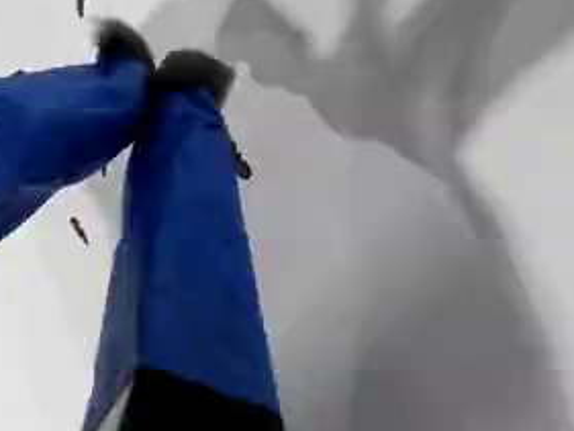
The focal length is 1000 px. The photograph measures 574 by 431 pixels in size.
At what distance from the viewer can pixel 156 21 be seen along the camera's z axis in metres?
0.18

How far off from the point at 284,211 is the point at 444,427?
0.148 ft

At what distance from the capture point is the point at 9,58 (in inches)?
7.93

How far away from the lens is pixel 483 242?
0.540 feet

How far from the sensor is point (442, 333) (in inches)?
6.80

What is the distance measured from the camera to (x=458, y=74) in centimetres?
16.0

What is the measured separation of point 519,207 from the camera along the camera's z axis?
0.16 meters

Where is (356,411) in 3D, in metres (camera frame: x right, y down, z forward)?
(0.012, 0.035, 0.183)

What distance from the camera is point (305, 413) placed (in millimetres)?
188

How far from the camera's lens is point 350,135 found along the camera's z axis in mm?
170

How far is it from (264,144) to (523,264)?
4.8 cm

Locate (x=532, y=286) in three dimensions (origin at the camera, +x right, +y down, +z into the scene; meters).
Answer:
(0.037, 0.011, 0.163)

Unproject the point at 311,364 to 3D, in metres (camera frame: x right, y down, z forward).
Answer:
(0.004, 0.027, 0.185)

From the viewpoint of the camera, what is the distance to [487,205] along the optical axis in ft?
0.54
